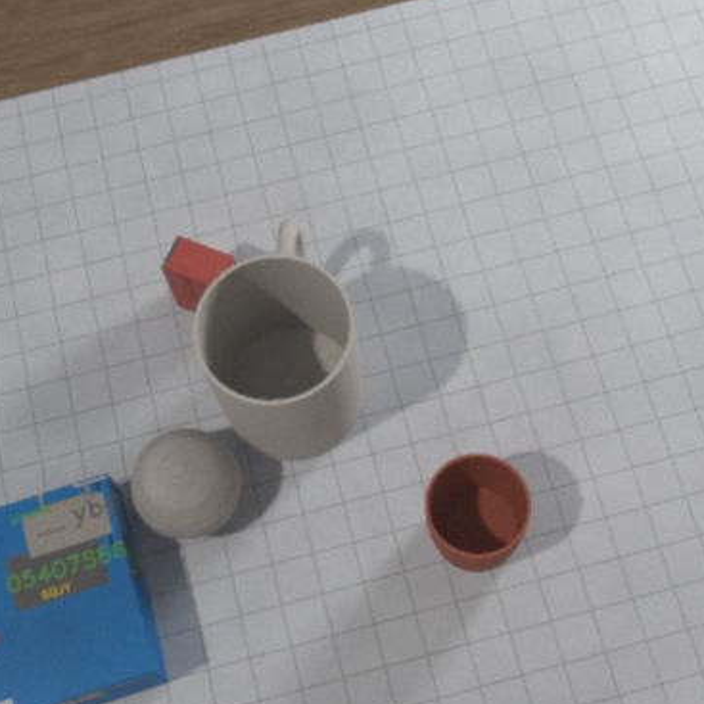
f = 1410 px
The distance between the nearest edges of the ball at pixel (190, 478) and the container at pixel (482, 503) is 96 millimetres.
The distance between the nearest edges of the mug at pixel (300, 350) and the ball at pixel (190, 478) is 10 millimetres.
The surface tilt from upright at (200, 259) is 90°.
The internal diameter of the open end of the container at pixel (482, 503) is 49 millimetres.
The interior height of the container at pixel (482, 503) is 46 millimetres.
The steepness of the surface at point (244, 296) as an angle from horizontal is 90°.
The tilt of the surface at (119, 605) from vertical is 90°.
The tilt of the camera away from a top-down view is 21°.
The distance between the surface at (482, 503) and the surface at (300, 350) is 130 millimetres.
